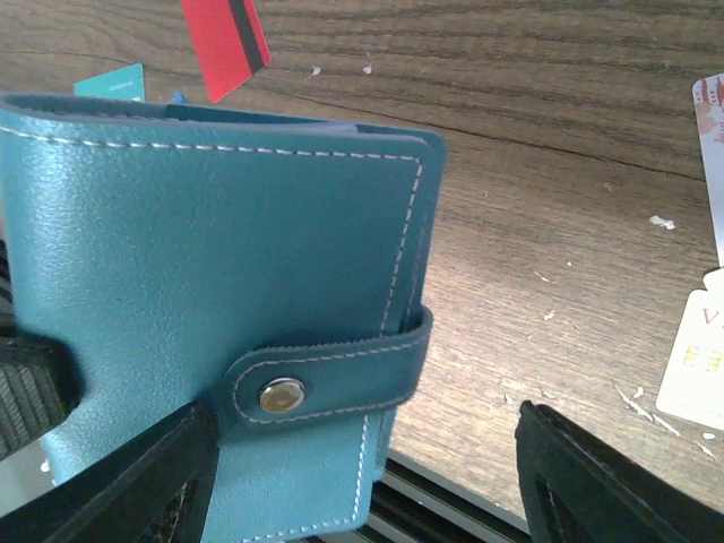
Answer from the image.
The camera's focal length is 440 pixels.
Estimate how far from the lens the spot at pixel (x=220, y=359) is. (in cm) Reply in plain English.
The estimated depth of the spot at pixel (x=220, y=359) from the camera is 8.4 centimeters.

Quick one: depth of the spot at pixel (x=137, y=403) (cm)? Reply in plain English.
The estimated depth of the spot at pixel (x=137, y=403) from the camera is 8.5 centimeters.

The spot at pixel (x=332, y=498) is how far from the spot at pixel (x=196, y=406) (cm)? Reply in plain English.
The spot at pixel (x=196, y=406) and the spot at pixel (x=332, y=498) are 4.3 centimeters apart.

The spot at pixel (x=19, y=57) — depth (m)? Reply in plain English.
From where the picture was taken, the spot at pixel (x=19, y=57) is about 0.393 meters away.

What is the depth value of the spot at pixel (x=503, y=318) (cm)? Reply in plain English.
The camera sees the spot at pixel (x=503, y=318) at a depth of 21.6 centimeters.

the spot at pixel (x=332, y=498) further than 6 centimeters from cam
Yes

